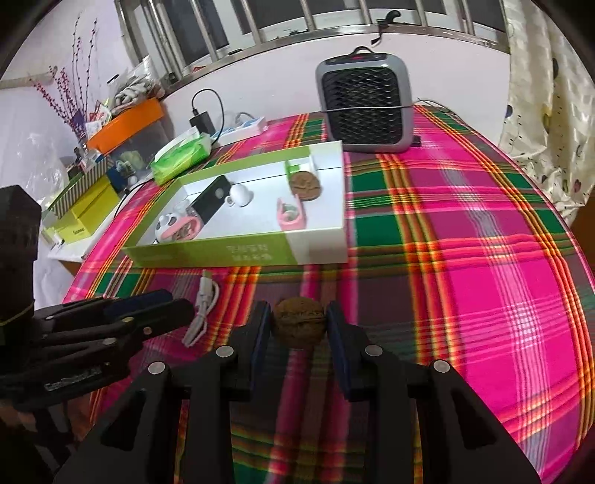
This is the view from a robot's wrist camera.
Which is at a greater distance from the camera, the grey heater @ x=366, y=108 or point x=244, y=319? the grey heater @ x=366, y=108
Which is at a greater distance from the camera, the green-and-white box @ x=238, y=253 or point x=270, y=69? point x=270, y=69
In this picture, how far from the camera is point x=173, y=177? 41.6 cm
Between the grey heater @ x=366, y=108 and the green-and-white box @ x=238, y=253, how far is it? 21.5 cm
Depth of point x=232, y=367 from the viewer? 7.2 cm
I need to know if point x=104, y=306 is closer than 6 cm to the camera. no
